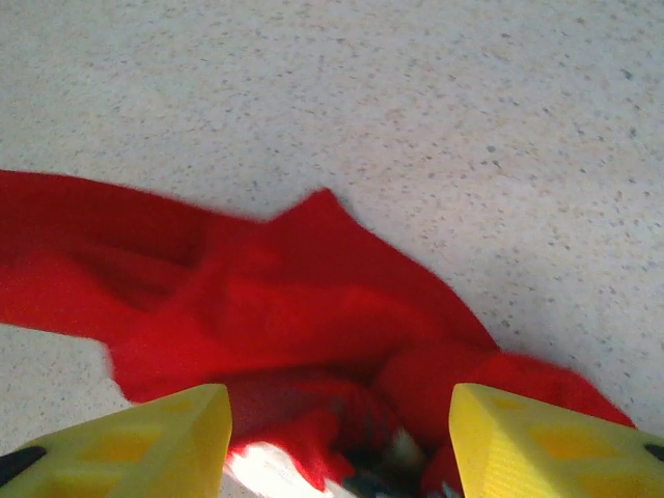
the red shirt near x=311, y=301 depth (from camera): 251 mm.
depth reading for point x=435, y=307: 243 mm.
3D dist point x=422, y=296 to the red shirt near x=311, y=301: 68 mm.
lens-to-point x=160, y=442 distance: 65 mm.
